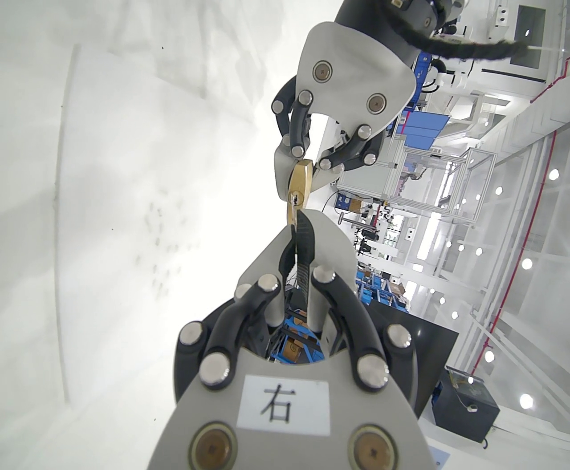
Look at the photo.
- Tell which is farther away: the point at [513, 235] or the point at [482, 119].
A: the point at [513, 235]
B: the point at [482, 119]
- B: the point at [482, 119]
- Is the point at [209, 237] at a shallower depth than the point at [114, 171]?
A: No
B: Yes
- A: No
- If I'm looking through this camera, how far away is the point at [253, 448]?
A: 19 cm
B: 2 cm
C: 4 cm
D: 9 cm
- C: 4 cm
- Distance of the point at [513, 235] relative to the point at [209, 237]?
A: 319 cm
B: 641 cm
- B: 641 cm
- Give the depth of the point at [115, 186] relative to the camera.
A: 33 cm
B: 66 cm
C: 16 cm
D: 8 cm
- C: 16 cm
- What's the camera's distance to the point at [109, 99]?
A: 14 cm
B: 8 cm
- A: 14 cm
